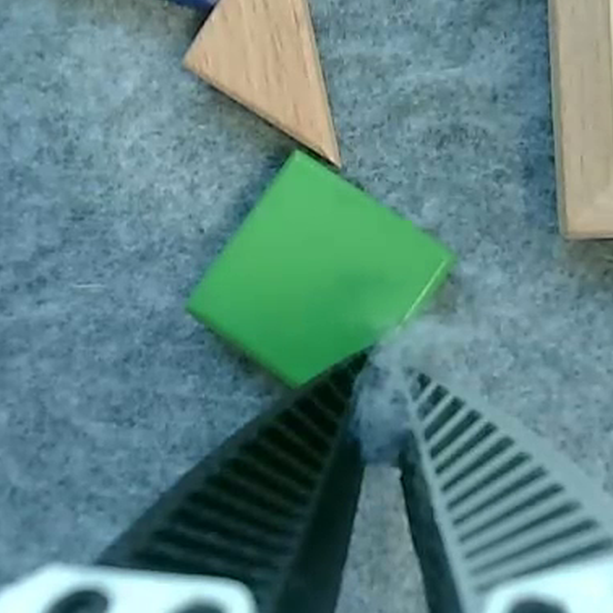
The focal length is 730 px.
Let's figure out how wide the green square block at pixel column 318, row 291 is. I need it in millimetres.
about 33 millimetres

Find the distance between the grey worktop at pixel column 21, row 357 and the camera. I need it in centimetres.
about 14.1 centimetres

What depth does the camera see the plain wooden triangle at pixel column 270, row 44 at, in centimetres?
about 13.4 centimetres

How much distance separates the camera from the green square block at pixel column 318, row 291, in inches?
about 5.1 inches

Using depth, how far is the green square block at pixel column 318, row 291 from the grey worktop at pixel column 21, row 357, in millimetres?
about 61 millimetres

